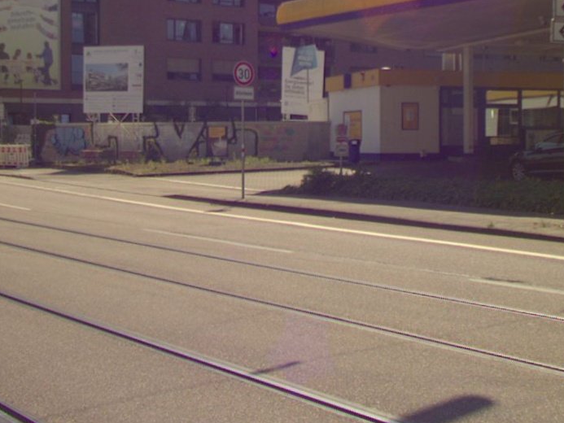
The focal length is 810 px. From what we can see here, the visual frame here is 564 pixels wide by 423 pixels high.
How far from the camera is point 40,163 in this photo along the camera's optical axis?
3926 centimetres

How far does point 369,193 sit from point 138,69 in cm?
1943

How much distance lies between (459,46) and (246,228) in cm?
2023

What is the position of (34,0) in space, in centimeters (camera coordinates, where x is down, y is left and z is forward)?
(-1412, 1705, 5430)

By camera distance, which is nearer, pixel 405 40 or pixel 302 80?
pixel 405 40

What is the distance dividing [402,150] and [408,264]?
22.3m

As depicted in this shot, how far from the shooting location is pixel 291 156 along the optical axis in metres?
35.8

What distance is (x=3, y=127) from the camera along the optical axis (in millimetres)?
52114

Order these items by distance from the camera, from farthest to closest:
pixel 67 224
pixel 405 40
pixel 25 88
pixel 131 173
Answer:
pixel 25 88, pixel 131 173, pixel 405 40, pixel 67 224

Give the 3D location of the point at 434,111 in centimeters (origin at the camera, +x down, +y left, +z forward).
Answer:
(-382, -598, 3203)

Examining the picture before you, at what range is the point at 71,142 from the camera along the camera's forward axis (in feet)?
127

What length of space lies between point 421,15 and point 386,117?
8.24 meters

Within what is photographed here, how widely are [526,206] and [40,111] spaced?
44.9 metres

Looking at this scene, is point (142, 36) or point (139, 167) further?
point (142, 36)

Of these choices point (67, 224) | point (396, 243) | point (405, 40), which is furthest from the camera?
point (405, 40)

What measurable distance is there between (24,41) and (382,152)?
32.6 meters

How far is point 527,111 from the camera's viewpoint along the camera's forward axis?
34.1 meters

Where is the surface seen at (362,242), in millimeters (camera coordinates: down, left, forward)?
(428, -1177, 12153)

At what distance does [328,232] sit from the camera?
45.0 ft

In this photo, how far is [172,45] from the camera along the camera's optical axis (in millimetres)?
59649

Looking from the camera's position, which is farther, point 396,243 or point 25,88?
point 25,88

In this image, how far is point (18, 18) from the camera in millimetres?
53827

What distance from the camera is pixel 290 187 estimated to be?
2556cm
